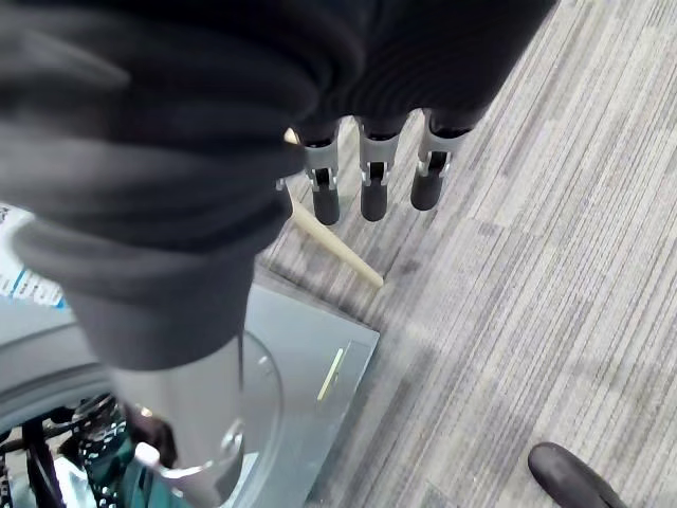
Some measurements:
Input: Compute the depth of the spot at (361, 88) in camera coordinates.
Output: Around 7.7 centimetres
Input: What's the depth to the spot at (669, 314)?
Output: Around 51.3 centimetres
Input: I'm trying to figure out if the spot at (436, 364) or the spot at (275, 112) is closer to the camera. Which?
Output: The spot at (275, 112)
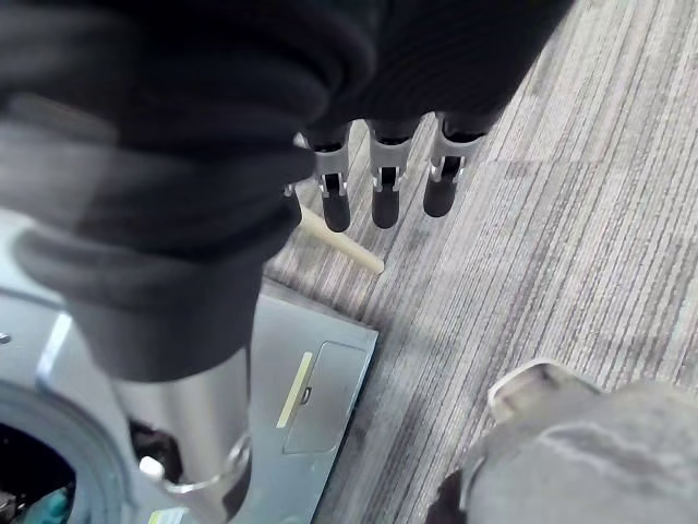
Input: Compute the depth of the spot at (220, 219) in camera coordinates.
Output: Around 5.8 centimetres
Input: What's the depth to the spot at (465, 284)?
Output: Around 49.6 centimetres
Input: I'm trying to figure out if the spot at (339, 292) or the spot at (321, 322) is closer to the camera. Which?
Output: The spot at (321, 322)
